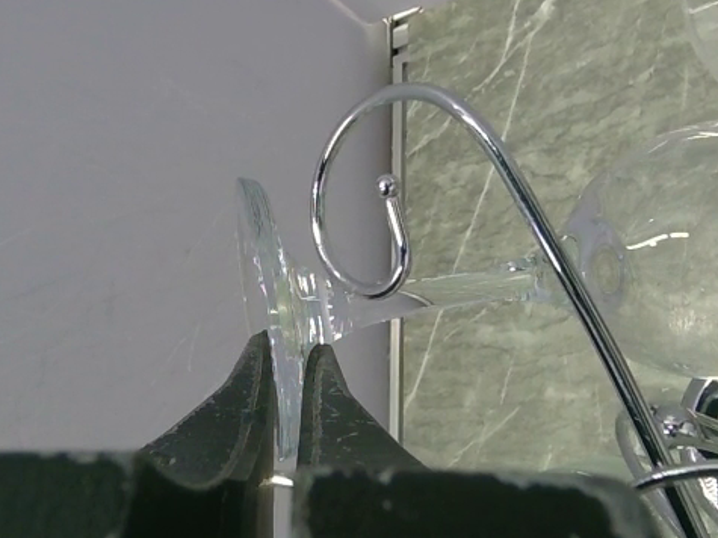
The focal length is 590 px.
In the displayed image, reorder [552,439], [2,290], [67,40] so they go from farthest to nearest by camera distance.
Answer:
[552,439] > [67,40] > [2,290]

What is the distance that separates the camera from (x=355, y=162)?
1.880 ft

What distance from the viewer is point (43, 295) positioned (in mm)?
337

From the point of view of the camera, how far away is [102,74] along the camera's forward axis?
380 mm

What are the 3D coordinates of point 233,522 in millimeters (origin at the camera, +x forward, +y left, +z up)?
(49, 11, -21)

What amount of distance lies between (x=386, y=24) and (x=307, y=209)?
0.750 feet

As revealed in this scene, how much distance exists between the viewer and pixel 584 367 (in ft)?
1.41

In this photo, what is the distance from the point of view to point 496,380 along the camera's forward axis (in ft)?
1.54

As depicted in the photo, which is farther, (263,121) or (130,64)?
(263,121)

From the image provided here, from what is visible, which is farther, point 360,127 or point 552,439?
point 360,127

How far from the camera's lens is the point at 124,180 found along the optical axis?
15.15 inches

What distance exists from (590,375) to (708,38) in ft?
0.78

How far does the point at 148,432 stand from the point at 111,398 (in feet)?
0.12

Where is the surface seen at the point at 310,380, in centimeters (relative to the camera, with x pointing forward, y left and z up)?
(11.2, 0.9, -2.1)

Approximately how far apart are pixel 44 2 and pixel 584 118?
1.242 ft

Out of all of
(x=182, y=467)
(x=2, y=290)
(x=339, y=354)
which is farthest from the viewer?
(x=339, y=354)

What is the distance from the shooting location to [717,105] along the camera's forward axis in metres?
0.40

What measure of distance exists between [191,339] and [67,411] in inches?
3.84

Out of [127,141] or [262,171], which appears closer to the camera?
[127,141]

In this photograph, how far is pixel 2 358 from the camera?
31.7cm

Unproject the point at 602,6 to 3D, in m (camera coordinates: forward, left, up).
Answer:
(0.456, -0.182, 0.196)

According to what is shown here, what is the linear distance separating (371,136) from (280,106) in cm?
11.5

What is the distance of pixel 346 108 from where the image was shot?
0.57 m
